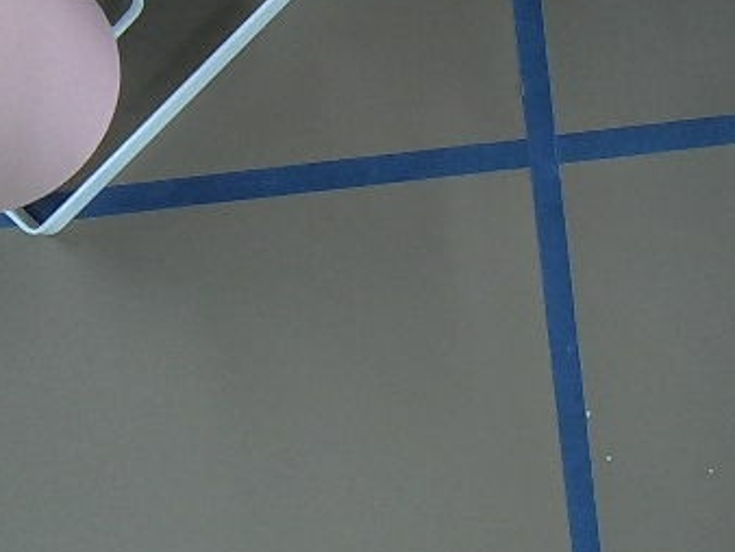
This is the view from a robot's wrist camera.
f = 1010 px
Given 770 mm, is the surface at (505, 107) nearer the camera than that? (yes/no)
yes
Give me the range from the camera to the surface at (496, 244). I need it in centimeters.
34.1 cm
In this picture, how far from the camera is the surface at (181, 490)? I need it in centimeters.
35.1 cm
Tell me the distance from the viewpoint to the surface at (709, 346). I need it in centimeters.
33.5 cm
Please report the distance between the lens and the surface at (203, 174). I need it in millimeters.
348 mm
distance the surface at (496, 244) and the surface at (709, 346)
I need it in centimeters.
8.0 cm
